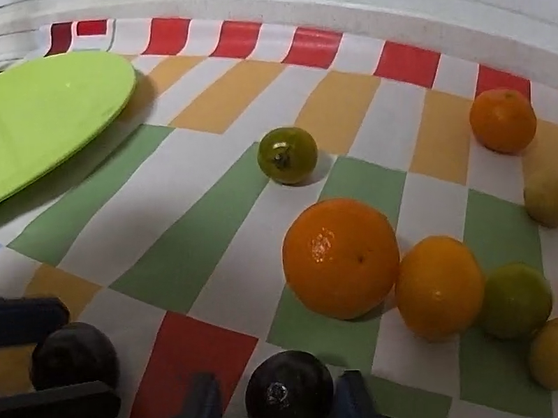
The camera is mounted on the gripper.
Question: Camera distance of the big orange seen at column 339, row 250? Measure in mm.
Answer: Approximately 135 mm.

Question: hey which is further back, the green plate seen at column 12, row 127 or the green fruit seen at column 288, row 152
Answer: The green plate is the farther one.

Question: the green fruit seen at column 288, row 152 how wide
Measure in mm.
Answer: About 28 mm, judging by the image.

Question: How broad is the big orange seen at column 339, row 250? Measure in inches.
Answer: 1.5 in or so.

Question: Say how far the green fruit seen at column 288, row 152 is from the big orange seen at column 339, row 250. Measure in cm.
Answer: Around 7.4 cm, point to point.

